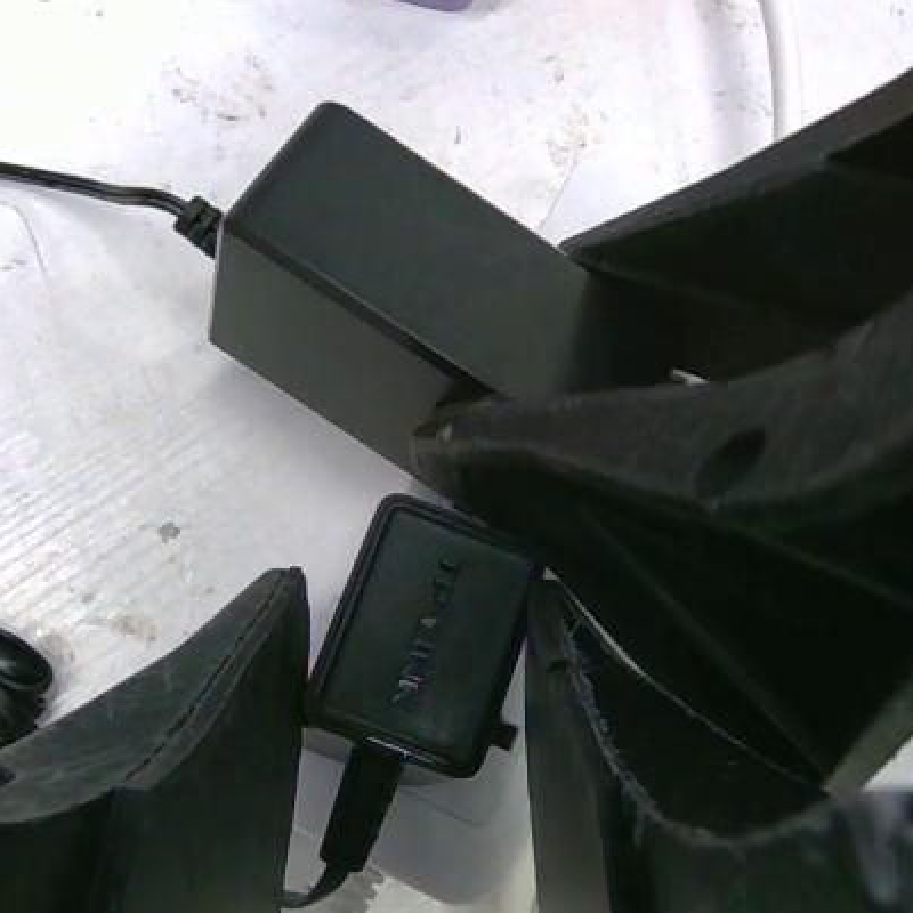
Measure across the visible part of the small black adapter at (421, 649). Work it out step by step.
True span ≈ 5.1 cm
Opposite edges: (350, 875), (463, 518)
Span in pixels = √((463 − 350)² + (875 − 518)²) = 374 px
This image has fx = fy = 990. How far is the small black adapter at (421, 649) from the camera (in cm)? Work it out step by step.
Distance = focal length × true span / span in pixels = 990 × 5.1 / 374 = 13.5 cm
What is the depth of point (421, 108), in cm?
24.4
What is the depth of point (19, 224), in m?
0.21
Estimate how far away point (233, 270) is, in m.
0.16
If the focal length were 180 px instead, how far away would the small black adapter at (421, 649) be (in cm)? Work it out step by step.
Distance = focal length × true span / span in pixels = 180 × 5.1 / 374 = 2.5 cm
